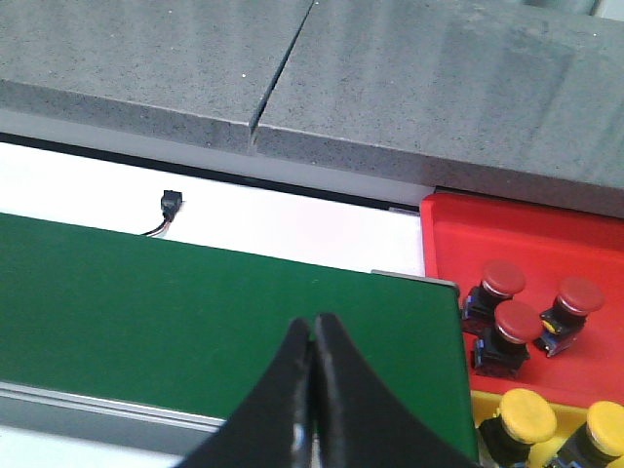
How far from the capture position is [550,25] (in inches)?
32.83

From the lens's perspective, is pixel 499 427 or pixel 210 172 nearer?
pixel 499 427

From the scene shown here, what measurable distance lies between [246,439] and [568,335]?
0.425 metres

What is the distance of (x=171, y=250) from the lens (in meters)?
0.405

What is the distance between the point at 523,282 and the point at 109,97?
1.503 feet

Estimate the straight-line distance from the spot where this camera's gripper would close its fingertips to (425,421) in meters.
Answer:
0.237

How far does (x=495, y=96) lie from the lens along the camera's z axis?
0.621 meters

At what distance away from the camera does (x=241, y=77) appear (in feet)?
1.928

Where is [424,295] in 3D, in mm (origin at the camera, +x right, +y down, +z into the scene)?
(90, 60, 396)

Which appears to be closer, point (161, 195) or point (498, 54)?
point (161, 195)

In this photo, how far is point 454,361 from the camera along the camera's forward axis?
35.6cm

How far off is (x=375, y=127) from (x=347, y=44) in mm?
218

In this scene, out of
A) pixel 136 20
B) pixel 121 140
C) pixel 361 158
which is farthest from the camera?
pixel 136 20

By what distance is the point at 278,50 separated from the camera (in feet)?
2.146

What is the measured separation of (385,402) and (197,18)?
731 millimetres

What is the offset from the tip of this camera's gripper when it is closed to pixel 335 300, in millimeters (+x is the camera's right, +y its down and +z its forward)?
(16, 30, 267)

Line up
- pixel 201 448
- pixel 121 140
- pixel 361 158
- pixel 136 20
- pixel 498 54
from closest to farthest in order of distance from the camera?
pixel 201 448, pixel 361 158, pixel 121 140, pixel 136 20, pixel 498 54

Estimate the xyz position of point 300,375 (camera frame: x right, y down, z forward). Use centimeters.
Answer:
(-0.3, 2.7, 8.5)

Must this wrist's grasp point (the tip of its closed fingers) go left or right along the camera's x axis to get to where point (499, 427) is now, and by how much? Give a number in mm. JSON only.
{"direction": "right", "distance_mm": 128}

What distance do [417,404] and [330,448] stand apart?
279 mm

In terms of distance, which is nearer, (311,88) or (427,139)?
(427,139)

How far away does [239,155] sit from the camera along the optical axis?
55.7 cm

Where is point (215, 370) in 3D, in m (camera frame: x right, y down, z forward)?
(-0.069, 0.101, 0.331)

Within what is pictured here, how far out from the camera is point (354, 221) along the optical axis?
558 millimetres

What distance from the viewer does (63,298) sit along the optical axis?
36.1 cm

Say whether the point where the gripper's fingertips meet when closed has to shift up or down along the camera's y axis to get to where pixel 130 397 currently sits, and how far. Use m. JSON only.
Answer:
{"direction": "down", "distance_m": 0.081}

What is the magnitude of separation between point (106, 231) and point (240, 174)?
203mm
